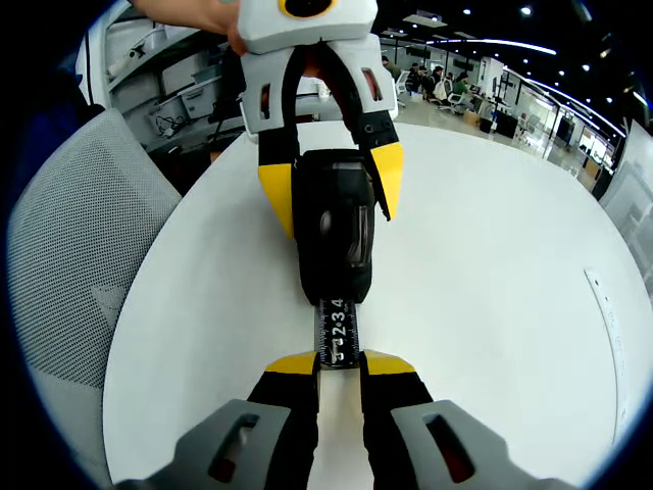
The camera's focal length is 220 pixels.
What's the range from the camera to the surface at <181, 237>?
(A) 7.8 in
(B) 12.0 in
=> A
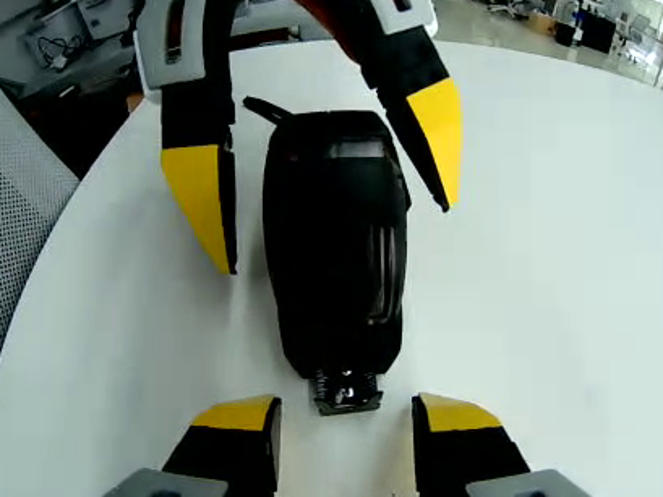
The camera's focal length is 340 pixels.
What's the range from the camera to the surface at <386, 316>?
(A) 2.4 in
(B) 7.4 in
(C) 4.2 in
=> C
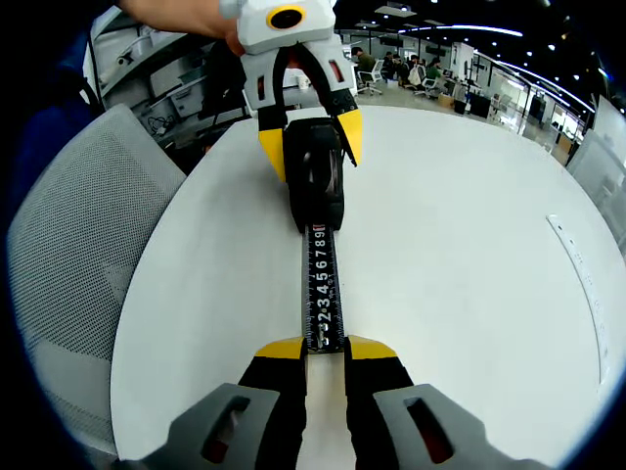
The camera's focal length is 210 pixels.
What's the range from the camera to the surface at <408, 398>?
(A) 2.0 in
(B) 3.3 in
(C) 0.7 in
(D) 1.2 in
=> A
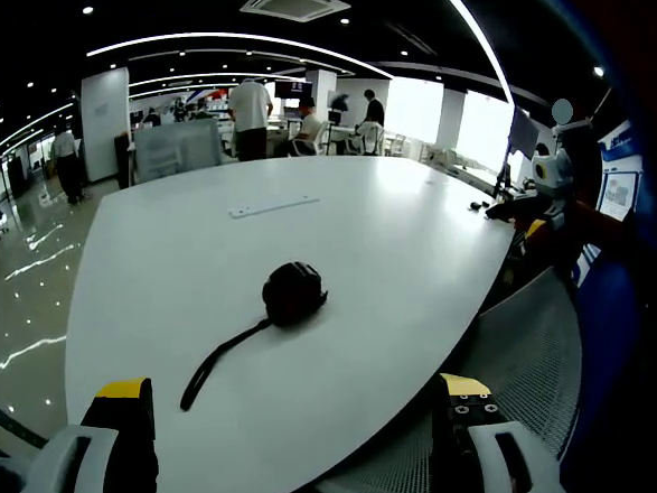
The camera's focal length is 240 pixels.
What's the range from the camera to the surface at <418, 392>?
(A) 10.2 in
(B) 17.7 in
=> A
